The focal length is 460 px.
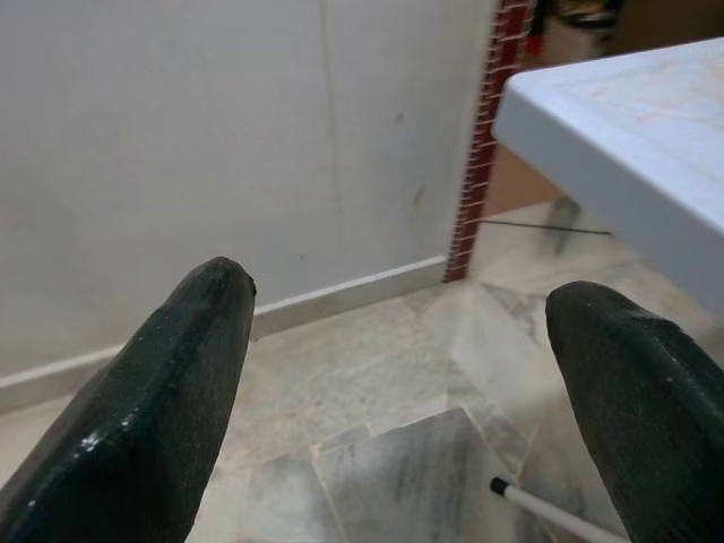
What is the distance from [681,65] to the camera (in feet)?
1.26

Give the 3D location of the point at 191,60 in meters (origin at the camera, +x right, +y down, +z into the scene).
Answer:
(-0.250, -0.306, 0.666)

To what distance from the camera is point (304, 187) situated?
0.88 meters

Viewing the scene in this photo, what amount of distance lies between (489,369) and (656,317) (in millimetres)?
1018

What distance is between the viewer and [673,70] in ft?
1.24

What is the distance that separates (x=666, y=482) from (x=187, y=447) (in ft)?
0.22

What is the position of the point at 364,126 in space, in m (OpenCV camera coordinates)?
(0.004, -0.267, 0.853)

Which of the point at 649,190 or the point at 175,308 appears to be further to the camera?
the point at 649,190

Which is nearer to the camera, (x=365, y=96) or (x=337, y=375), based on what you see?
(x=365, y=96)

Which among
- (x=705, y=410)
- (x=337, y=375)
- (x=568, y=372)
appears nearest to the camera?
(x=705, y=410)

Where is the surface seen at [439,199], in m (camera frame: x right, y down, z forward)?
(0.175, -0.160, 1.049)

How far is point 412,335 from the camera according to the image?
3.626ft

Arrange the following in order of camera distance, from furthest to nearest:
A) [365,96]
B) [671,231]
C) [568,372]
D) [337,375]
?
1. [337,375]
2. [365,96]
3. [671,231]
4. [568,372]

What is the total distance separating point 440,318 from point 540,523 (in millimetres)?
479

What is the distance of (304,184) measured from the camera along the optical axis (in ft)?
2.89

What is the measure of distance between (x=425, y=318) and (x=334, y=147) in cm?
49.9

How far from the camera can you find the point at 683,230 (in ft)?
0.83

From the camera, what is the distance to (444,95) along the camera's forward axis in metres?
0.88

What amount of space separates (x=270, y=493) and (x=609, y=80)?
833mm

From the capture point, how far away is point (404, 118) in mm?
875

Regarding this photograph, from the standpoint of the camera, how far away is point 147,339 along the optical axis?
68mm

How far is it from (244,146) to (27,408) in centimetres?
71.6

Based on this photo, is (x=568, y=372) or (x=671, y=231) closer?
(x=568, y=372)
